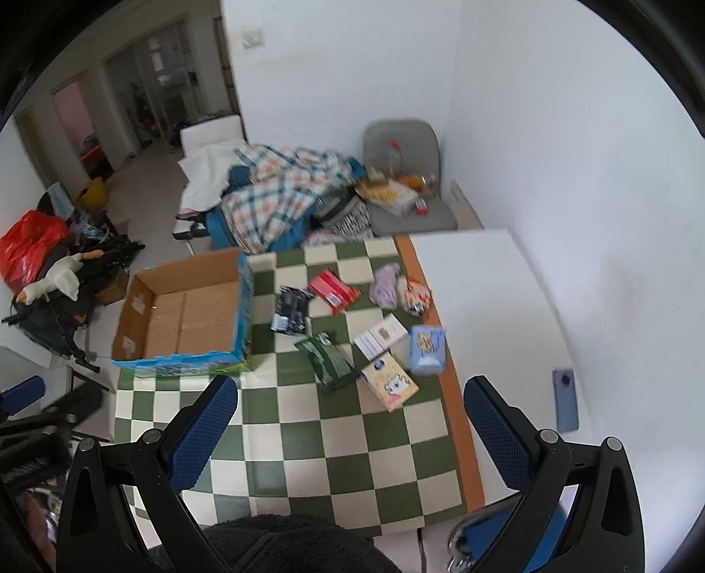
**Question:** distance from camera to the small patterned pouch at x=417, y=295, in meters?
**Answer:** approx. 0.587 meters

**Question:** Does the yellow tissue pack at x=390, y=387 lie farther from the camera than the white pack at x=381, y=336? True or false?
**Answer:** false

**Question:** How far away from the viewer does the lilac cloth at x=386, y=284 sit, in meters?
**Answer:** approx. 0.608 meters

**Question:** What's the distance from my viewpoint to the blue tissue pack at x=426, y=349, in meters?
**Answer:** approx. 0.531 meters

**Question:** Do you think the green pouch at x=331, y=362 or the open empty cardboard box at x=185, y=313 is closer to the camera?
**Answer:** the green pouch

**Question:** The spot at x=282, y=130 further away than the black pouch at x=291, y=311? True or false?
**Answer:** true

